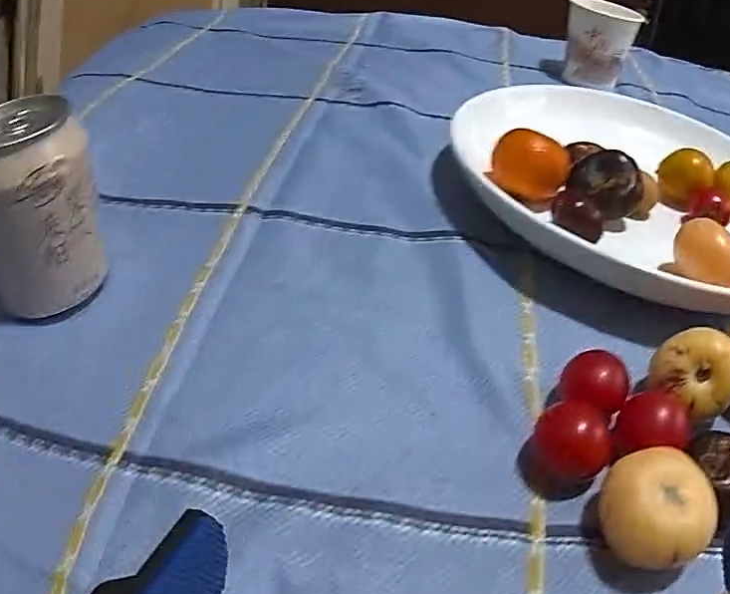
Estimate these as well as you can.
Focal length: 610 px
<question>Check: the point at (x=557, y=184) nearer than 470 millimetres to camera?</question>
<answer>yes</answer>
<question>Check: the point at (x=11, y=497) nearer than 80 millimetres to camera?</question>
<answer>no</answer>
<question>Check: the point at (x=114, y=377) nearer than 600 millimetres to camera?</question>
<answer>yes</answer>
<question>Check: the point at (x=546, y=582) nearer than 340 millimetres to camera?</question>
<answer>yes</answer>
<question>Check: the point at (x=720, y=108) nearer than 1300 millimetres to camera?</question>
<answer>yes</answer>
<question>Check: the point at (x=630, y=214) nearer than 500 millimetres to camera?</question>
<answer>yes</answer>
